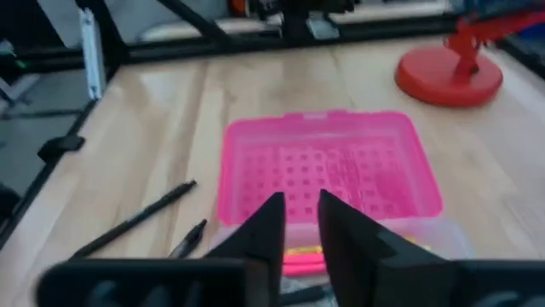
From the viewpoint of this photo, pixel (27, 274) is 27.1 cm away.
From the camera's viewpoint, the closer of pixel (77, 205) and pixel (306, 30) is pixel (77, 205).
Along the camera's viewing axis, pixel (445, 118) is 40.1 cm out.
